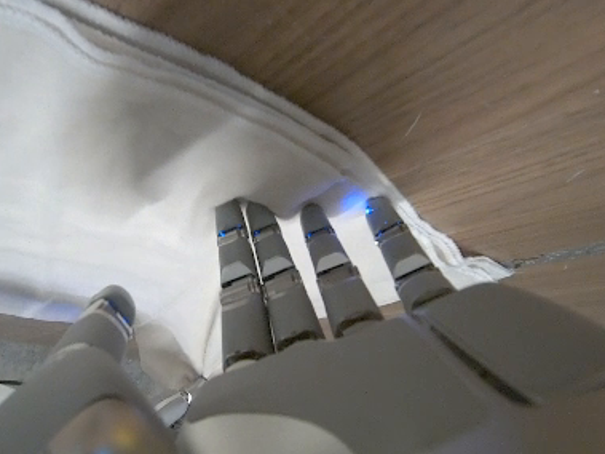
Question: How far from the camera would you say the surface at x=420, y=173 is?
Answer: The surface at x=420, y=173 sits about 181 mm away.

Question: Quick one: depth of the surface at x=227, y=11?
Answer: It's roughly 106 mm from the lens.

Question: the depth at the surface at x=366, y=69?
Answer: It's about 128 mm away.

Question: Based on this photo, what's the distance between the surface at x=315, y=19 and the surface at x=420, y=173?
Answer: Straight line: 92 mm.

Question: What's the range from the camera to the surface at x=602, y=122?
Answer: It's roughly 161 mm from the lens.

